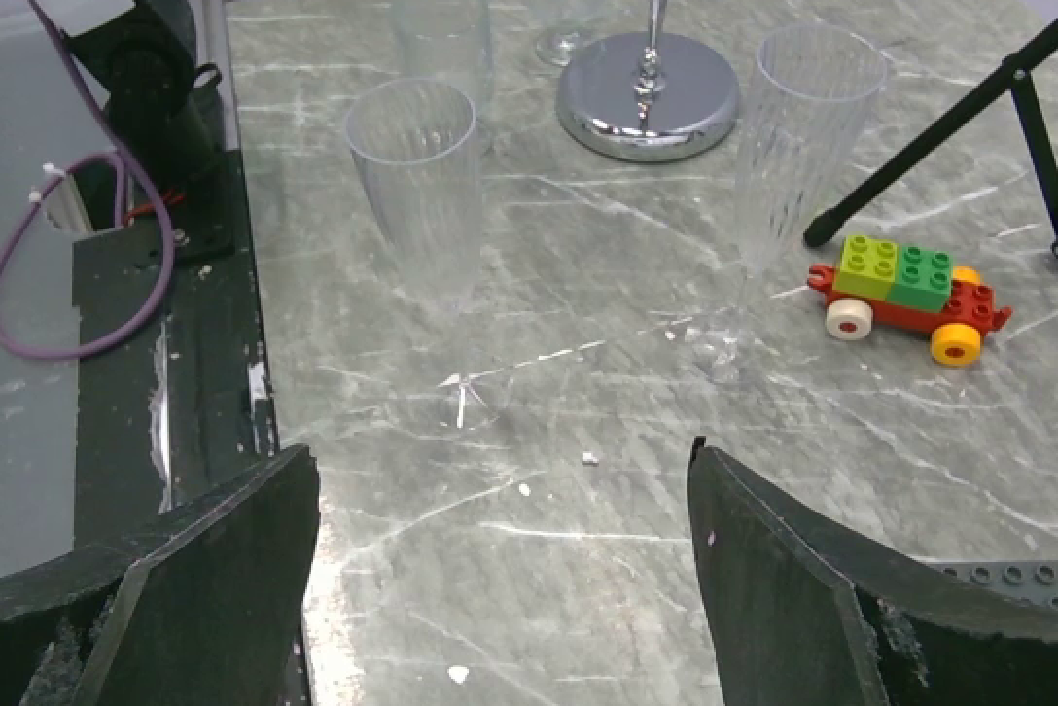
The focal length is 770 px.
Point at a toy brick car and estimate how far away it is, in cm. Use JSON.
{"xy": [883, 282], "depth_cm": 45.8}
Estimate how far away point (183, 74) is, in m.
0.51
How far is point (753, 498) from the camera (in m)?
0.11
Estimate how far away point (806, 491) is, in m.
0.43
